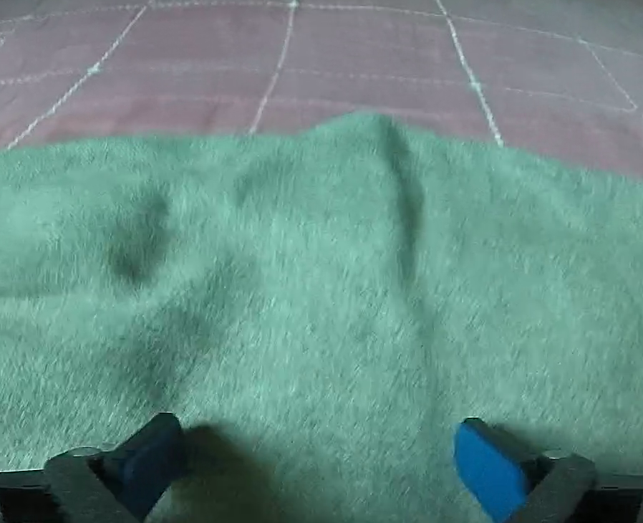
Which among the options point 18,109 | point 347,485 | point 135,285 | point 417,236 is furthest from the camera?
point 18,109

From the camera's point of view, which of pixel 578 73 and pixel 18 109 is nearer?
pixel 18 109

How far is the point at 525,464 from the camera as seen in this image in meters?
0.103

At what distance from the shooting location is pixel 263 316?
0.178m

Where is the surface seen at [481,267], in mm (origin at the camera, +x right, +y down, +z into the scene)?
(62, 2, 203)

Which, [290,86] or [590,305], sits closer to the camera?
[590,305]

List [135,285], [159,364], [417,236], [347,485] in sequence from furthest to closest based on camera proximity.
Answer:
[417,236]
[135,285]
[159,364]
[347,485]

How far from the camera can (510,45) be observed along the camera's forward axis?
454 millimetres

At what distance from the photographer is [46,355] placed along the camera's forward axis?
155 millimetres

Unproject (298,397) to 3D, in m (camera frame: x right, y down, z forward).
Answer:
(-0.007, 0.040, 0.154)

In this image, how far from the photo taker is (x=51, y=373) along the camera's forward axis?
15.0cm

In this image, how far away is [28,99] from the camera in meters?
0.345

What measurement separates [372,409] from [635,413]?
8.8 centimetres

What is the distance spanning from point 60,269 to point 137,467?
0.107 m

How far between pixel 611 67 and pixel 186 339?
1.573 feet

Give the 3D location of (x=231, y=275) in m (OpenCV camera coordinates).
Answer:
(-0.032, 0.005, 0.191)

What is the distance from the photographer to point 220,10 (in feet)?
1.585

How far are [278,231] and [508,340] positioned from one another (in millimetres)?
96

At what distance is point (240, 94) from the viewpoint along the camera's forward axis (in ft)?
1.136

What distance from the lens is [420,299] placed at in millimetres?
188

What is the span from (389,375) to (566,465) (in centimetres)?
7.4

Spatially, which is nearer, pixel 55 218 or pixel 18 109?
pixel 55 218

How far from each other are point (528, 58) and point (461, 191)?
27.0cm
